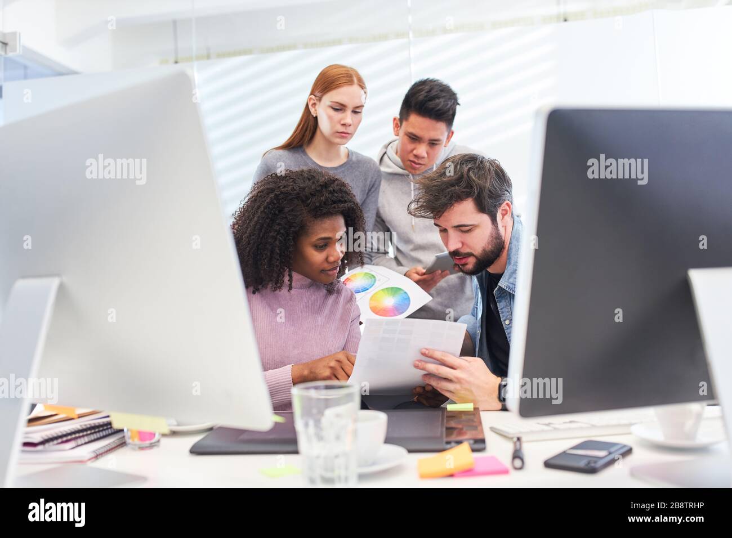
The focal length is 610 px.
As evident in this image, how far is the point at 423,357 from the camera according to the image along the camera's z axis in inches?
52.7

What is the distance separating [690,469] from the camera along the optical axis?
2.66ft

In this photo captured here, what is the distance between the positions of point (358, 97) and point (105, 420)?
2.19 m

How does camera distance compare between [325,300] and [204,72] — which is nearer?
[325,300]

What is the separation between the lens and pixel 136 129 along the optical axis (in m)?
0.71

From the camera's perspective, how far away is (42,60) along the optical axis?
3.38 m

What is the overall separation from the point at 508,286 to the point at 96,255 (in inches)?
55.2

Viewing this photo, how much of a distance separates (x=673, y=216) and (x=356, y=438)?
0.46 m

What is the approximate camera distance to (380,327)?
129cm

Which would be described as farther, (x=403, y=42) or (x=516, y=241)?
(x=403, y=42)

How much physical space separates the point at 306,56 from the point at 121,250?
8.80 feet

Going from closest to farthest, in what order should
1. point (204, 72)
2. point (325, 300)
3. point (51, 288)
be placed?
point (51, 288)
point (325, 300)
point (204, 72)

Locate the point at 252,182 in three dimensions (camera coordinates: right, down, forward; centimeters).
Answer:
(-57, -44, 307)

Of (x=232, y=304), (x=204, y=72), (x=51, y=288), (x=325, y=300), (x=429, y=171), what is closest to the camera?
(x=232, y=304)

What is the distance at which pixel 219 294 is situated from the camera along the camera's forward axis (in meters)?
0.68

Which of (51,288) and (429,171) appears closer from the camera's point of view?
(51,288)

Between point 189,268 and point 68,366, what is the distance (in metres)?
0.30

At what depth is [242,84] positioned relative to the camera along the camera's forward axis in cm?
327

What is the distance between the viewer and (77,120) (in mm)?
750

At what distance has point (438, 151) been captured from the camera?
2.80 metres

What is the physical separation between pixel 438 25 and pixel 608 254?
107 inches

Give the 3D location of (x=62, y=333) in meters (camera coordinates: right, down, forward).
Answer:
(-0.41, 0.09, 0.84)

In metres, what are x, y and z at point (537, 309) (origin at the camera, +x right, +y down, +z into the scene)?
(0.20, 0.05, 0.70)
